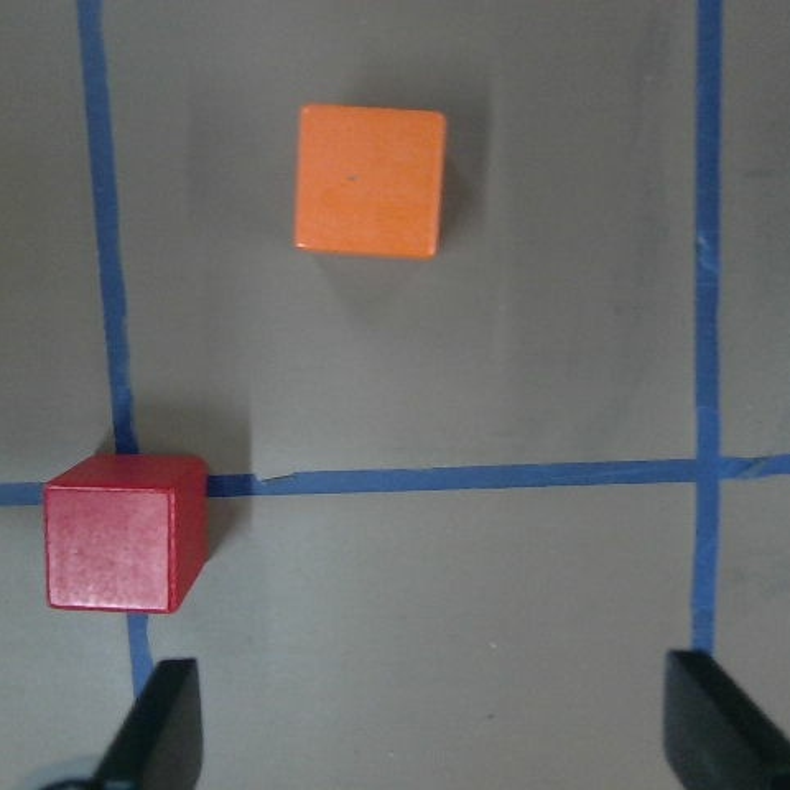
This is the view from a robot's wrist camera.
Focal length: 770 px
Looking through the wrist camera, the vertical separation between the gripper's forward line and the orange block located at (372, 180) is 11.9 centimeters up.
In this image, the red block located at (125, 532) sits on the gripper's left.
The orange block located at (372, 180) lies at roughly 25.9 centimeters from the camera.
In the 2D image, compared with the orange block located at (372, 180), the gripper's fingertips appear lower.
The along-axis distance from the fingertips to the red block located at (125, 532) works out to 12.1 centimeters.
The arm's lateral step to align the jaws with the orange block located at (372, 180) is 1.1 centimeters left.
